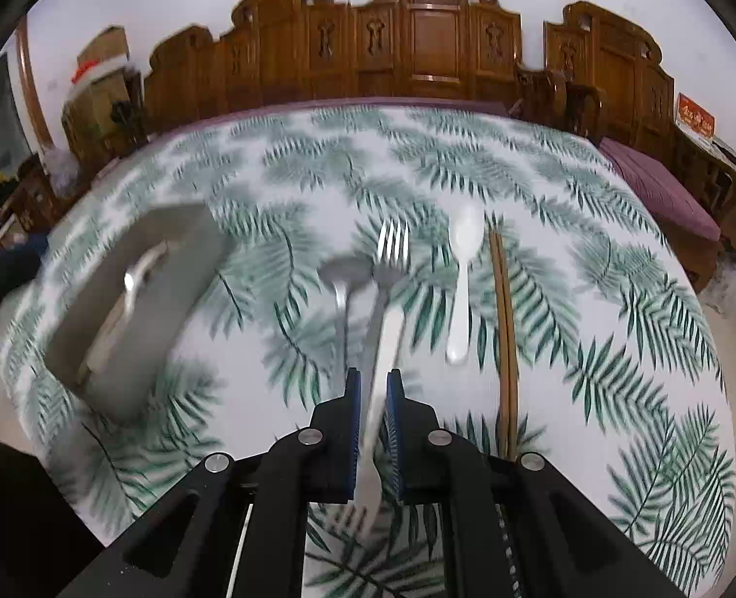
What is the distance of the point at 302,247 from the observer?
0.891ft

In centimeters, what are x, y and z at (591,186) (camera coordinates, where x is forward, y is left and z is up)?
(33.2, -33.1, 16.9)

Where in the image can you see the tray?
[144,288]

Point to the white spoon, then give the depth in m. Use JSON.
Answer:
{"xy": [464, 249], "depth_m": 0.244}

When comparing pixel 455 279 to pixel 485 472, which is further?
pixel 455 279

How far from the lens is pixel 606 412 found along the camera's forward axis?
0.479ft

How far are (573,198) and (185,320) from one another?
0.46m

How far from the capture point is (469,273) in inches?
9.26

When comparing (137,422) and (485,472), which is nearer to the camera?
(485,472)

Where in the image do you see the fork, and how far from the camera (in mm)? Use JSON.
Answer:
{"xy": [392, 249], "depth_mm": 259}

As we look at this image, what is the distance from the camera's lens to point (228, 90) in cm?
114.4

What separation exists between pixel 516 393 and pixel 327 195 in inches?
10.90

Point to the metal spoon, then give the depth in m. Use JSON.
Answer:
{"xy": [342, 274], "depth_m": 0.244}

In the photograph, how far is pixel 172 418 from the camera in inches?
6.68

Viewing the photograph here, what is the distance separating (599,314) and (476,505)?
0.739 ft

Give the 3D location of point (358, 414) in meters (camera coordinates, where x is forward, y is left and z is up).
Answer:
(0.093, 0.003, -0.038)

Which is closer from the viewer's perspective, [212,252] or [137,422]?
[137,422]

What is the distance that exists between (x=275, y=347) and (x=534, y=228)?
0.879 ft

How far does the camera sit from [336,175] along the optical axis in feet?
1.18

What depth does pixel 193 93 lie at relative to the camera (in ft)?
3.85

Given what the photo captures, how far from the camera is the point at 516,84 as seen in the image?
2.853 ft
